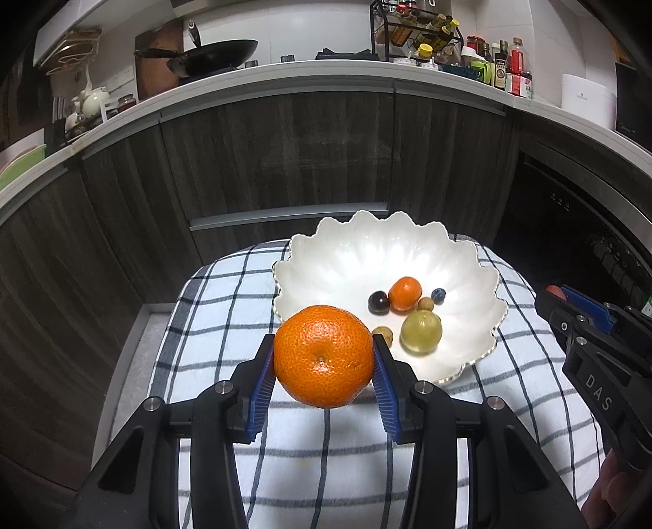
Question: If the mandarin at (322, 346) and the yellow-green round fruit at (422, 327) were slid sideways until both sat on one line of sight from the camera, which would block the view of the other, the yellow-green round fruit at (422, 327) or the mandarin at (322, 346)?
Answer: The mandarin.

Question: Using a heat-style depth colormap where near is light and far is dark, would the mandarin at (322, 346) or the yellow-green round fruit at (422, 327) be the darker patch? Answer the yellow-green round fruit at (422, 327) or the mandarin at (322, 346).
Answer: The yellow-green round fruit.

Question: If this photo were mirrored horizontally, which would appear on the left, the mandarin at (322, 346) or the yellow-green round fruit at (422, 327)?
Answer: The yellow-green round fruit.

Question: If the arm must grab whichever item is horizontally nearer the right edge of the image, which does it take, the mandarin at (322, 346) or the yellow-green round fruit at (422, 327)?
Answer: The yellow-green round fruit.

